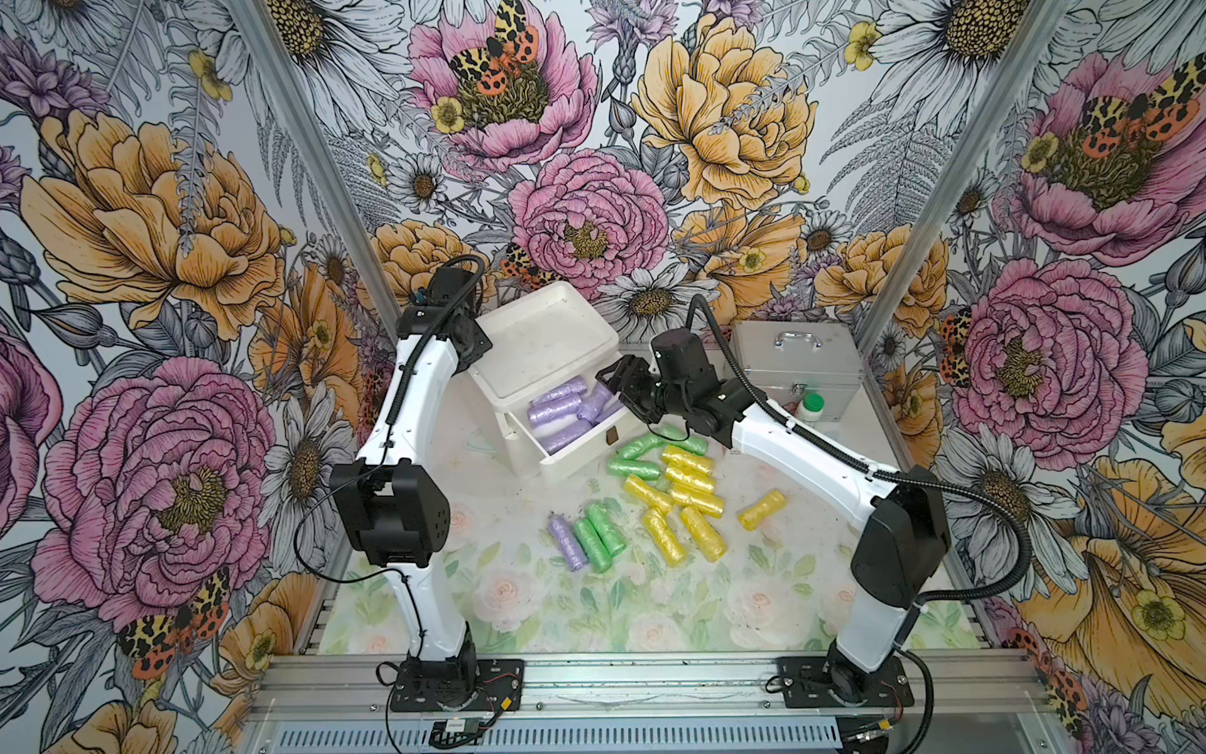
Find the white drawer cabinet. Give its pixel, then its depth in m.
(527, 336), 0.933 m
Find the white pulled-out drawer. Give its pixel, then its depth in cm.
(513, 420), 81.6 cm
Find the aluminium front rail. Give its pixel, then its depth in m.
(615, 692), 0.755 m
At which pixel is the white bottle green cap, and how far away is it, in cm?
(810, 409), 100.0 cm
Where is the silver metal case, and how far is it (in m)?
(777, 355), 1.014 m
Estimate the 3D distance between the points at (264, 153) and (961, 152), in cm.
121.5
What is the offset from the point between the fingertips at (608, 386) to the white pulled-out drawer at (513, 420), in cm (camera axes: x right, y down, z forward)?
-16.3, 5.8, -1.1
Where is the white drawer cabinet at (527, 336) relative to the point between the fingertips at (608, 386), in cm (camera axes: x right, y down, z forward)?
-16.1, -9.9, 10.6
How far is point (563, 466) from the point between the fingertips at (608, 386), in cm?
15.8
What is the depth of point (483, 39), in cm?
76.8
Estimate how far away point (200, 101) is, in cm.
65.0
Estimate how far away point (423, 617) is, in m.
0.592
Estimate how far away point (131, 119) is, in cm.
55.7
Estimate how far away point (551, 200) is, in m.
0.973
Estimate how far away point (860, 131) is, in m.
0.876
